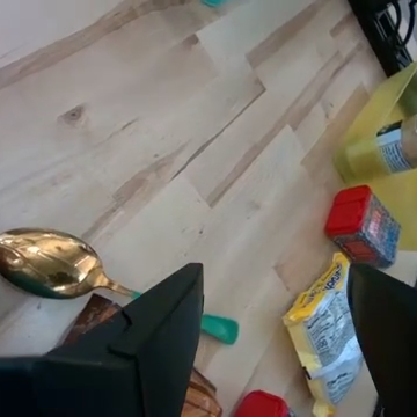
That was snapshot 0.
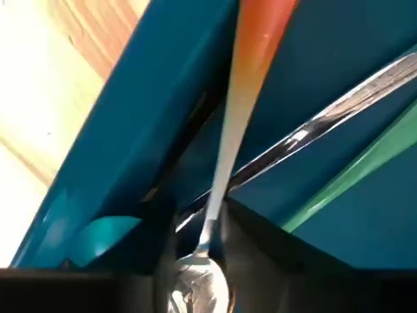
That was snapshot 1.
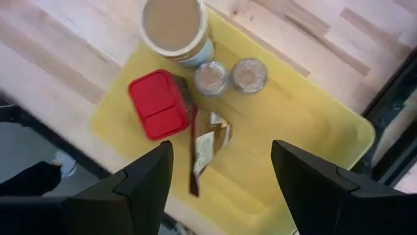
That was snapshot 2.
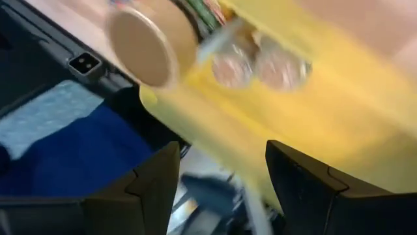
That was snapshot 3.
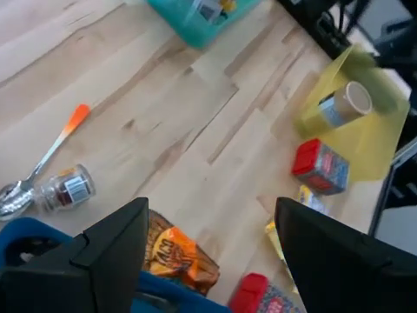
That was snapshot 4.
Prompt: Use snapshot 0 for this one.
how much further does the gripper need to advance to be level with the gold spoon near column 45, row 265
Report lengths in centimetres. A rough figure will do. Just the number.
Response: 11

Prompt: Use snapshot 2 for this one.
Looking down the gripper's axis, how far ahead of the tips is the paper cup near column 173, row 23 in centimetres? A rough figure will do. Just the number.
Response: 9

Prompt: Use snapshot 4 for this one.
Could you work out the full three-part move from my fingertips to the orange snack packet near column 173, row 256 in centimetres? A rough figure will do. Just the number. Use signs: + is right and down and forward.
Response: [-3, 17, 19]

